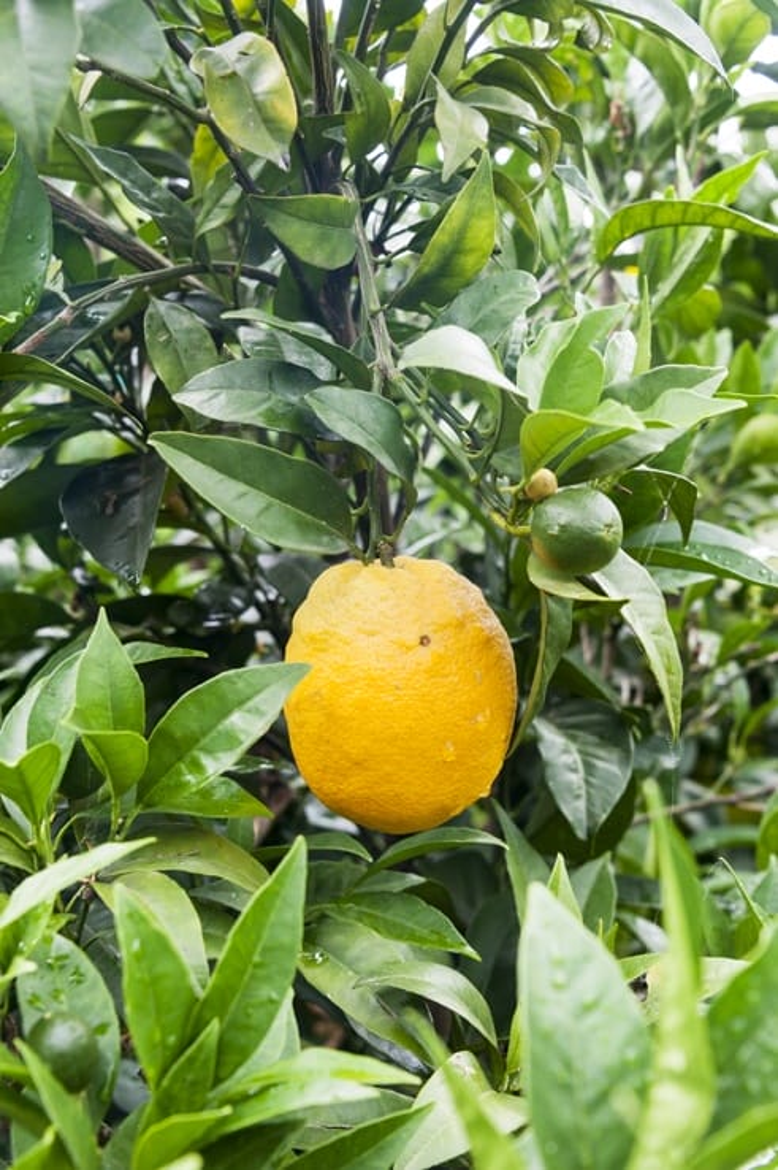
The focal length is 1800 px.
**The green unripe fruit near (x=575, y=530): how wide?**
3.1 cm.

**Could you estimate how far the ripe lemon fruit near (x=400, y=693) is from the camera?
[a] 63.3 cm
[b] 39.5 cm**
[a]

**Any idea how wide the ripe lemon fruit near (x=400, y=693) is?
[a] 8.1 cm
[b] 12.9 cm**
[a]

**I'm trying to tell which is farther from the camera, the green unripe fruit near (x=575, y=530) or the green leaf near (x=255, y=964).
[a] the green leaf
[b] the green unripe fruit**
[b]

